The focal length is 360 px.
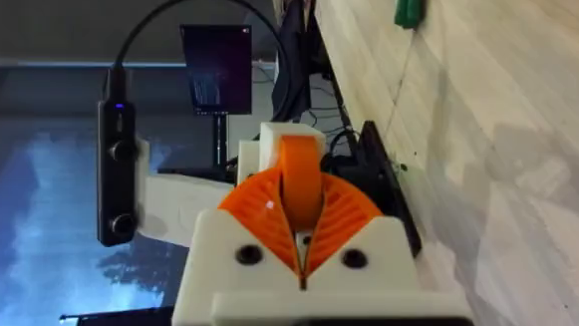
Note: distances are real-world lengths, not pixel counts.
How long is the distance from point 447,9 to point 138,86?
3.56 metres

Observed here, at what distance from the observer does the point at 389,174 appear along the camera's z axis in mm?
450

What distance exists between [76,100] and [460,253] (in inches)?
145.13

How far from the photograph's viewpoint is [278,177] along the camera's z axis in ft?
0.59

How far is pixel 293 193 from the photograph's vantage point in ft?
0.58

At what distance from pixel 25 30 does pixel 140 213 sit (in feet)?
12.94

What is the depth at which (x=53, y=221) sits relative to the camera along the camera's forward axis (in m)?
2.71

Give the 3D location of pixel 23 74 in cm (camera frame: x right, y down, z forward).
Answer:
(-245.1, -81.9, 336.8)

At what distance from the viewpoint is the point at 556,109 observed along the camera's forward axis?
22.2 cm

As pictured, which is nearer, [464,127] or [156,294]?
[464,127]

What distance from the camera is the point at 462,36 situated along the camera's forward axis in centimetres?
30.9

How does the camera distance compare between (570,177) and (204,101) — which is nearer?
(570,177)

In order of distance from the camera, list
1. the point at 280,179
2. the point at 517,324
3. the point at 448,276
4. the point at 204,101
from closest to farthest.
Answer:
1. the point at 280,179
2. the point at 517,324
3. the point at 448,276
4. the point at 204,101

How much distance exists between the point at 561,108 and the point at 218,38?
1844 millimetres

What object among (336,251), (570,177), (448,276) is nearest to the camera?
(336,251)

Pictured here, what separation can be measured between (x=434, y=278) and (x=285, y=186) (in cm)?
26.1

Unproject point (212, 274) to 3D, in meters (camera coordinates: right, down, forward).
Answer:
(-0.028, 0.040, 0.132)

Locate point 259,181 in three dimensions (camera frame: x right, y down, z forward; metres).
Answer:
(-0.015, 0.009, 0.177)

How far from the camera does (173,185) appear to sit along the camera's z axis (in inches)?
11.85

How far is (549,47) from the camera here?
0.23 meters

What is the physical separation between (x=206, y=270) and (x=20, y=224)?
126.72 inches

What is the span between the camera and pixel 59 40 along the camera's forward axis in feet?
11.15
